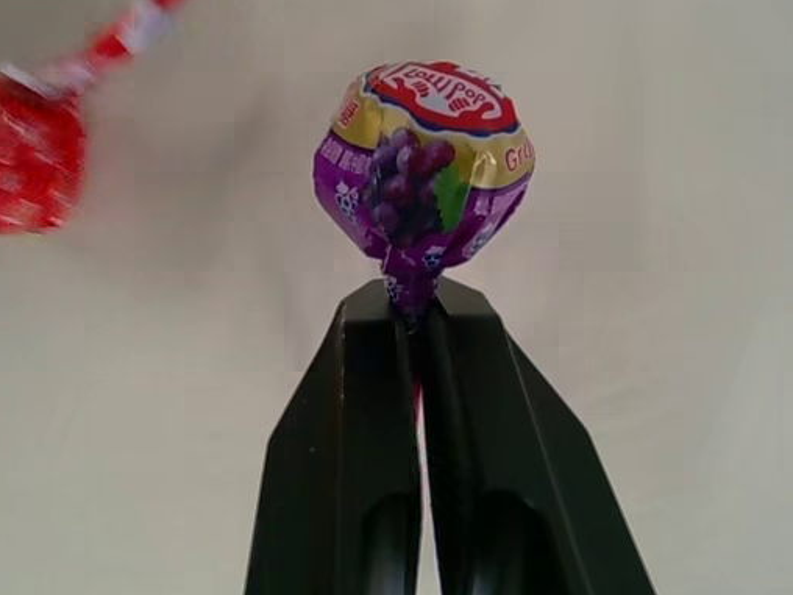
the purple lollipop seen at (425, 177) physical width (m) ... 0.029
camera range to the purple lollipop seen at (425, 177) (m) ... 0.083
